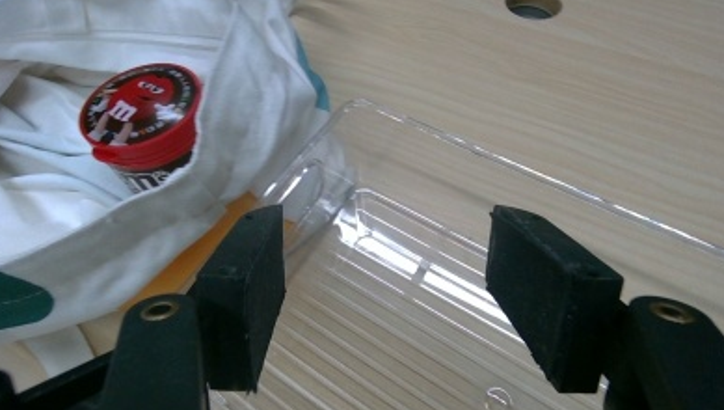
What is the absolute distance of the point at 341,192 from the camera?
0.263 metres

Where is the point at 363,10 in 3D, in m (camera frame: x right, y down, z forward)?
(0.002, -0.181, 0.376)

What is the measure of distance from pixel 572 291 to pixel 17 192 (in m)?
0.330

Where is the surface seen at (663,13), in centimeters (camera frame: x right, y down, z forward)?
(26.0, -16.5, 35.5)

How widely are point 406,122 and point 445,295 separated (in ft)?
0.435

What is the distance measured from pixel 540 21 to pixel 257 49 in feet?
0.924

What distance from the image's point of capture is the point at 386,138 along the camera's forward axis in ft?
0.952

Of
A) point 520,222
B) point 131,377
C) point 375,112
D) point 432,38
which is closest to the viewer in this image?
point 131,377

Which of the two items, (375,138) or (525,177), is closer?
(525,177)

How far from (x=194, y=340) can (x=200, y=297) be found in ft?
0.039

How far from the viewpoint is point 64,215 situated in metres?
0.258

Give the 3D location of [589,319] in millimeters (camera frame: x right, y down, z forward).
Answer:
(41, 20, 73)

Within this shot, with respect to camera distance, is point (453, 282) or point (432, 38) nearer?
point (453, 282)

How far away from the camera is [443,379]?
0.669 feet

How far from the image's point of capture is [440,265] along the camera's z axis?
237mm

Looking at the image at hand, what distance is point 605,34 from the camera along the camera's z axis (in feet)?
1.127

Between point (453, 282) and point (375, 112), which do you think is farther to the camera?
point (375, 112)

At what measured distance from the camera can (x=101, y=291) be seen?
0.522 ft

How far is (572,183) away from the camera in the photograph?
26.4 centimetres

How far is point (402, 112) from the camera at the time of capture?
0.304m

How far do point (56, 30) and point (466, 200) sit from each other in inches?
11.91

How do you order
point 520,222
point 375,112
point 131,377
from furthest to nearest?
point 375,112 > point 520,222 > point 131,377

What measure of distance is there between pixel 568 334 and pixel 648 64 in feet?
1.110
